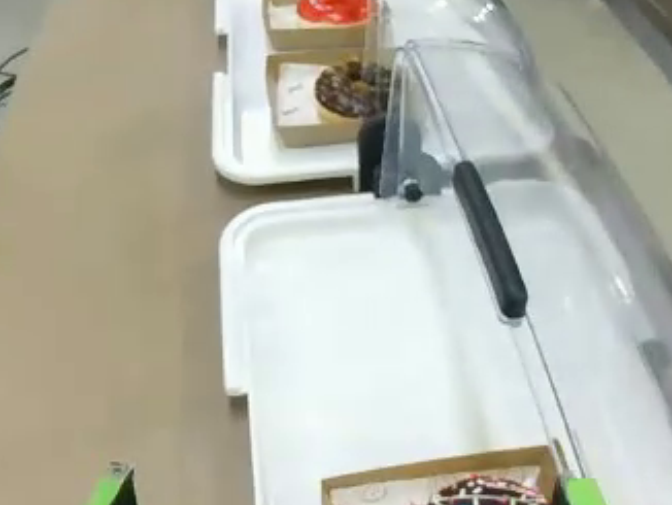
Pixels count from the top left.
depth to point (66, 390) (inches) ... 20.0
distance from camera to point (464, 15) (inches) ... 21.6
point (405, 31) camera distance (inches) ... 20.9
point (112, 365) to point (225, 221) dist (inches) ... 6.6
distance from camera to point (217, 479) (inches) ... 18.1
far object point (225, 221) vs point (112, 365) ... point (225, 221)
point (446, 178) depth estimate (inches) ... 23.3
